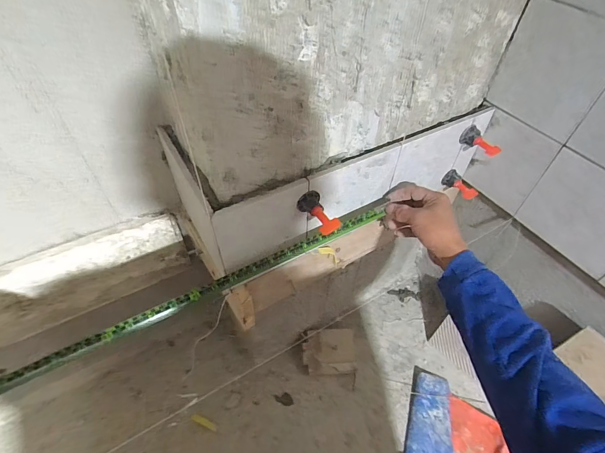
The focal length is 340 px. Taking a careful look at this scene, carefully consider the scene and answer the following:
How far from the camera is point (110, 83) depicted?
422mm

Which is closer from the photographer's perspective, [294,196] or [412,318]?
[294,196]

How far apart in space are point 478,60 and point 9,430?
108.2 centimetres

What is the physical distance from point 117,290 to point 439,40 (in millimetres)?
639

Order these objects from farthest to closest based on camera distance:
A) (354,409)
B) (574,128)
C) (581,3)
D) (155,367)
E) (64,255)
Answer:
(155,367), (354,409), (64,255), (574,128), (581,3)

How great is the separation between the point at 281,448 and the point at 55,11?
2.501 ft

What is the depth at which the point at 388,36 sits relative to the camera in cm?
36.5

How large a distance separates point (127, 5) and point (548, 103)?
0.539m

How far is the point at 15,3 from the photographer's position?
1.095 ft

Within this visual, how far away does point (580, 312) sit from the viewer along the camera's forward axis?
0.560 m

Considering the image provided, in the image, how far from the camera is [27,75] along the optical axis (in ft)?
1.237

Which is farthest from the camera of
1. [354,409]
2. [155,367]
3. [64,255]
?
[155,367]

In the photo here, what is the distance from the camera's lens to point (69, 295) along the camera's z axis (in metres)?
0.579

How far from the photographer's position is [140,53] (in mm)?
415

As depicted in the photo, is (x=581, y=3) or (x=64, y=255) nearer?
(x=581, y=3)

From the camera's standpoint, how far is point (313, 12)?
30.2 cm

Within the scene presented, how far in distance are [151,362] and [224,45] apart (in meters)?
0.746

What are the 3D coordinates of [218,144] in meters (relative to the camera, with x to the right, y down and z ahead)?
(-0.084, -0.082, 0.347)

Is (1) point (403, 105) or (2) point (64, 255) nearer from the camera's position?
(1) point (403, 105)

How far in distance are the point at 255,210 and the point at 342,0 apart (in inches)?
8.89

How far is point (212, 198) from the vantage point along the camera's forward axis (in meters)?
0.408

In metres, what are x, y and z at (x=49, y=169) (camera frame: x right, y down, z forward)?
(-0.325, -0.073, 0.451)

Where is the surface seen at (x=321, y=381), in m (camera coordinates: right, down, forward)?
(0.043, 0.334, 0.740)
